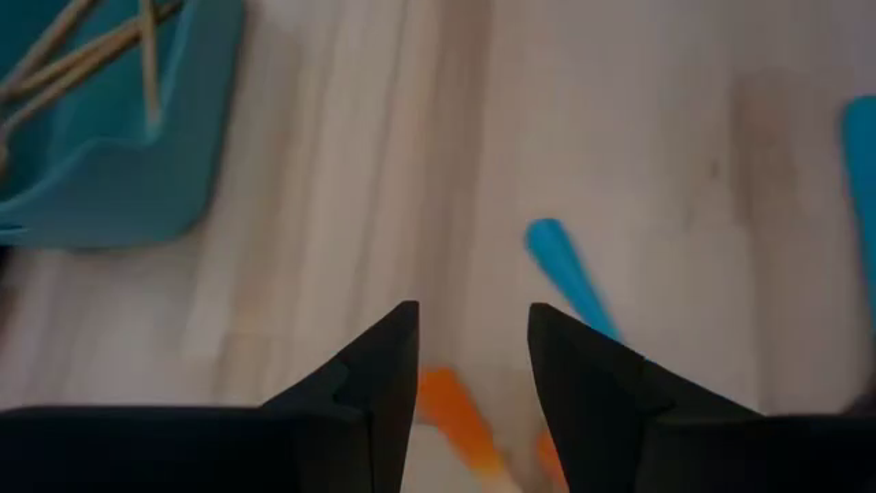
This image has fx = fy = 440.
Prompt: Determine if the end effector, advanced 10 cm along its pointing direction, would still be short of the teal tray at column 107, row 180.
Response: no

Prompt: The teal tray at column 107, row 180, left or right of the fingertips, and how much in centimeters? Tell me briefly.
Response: Probably 14.9 cm left.

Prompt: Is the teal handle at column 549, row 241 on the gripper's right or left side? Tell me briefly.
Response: Right.

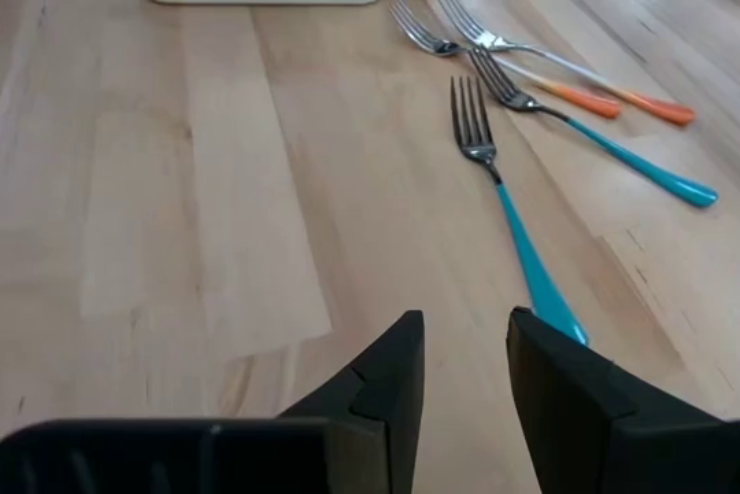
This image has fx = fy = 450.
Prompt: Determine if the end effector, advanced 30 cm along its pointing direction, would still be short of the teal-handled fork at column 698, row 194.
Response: no

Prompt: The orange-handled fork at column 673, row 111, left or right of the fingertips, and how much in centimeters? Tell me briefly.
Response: Probably 15.7 cm right.

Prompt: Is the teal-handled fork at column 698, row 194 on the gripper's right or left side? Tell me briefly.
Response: Right.

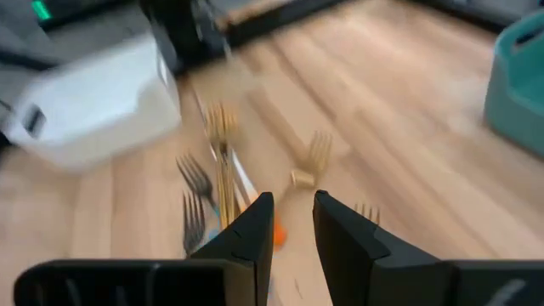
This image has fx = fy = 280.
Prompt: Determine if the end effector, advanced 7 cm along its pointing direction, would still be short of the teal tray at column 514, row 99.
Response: yes

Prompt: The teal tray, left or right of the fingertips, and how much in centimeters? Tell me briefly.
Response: Probably 18.7 cm right.

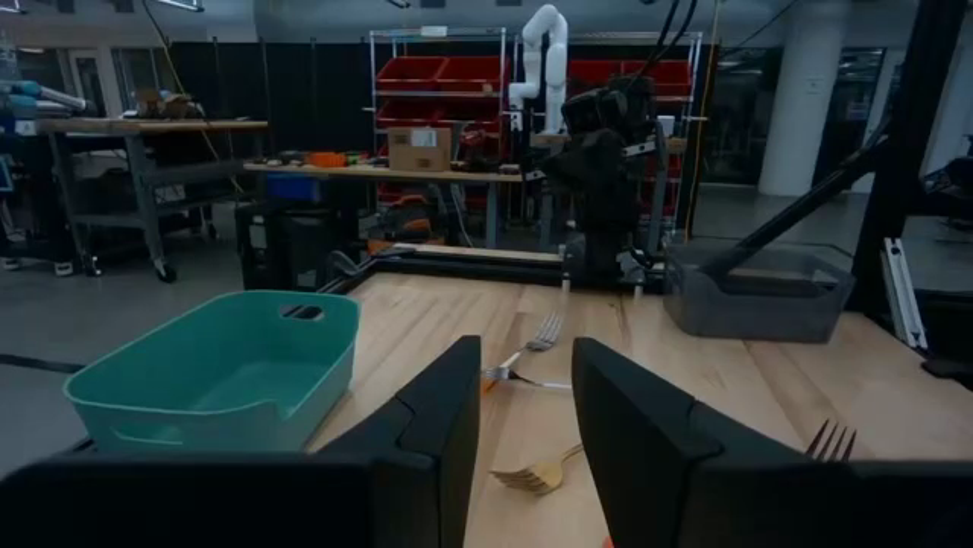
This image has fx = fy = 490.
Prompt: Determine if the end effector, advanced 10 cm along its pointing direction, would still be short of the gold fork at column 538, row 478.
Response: yes

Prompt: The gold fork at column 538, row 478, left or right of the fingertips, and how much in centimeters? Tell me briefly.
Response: Probably 2.4 cm right.

